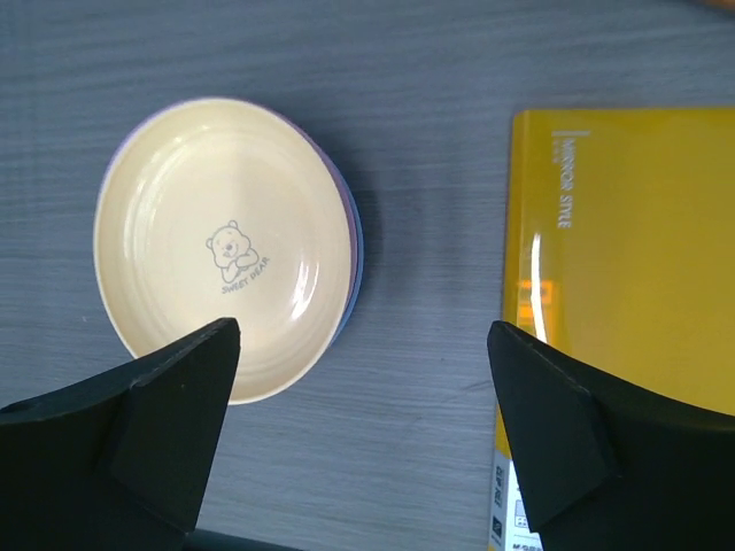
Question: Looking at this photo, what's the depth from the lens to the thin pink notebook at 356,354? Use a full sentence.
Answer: No thin pink notebook in view, so I can't say.

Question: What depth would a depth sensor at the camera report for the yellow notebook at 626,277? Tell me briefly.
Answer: 0.266 m, roughly.

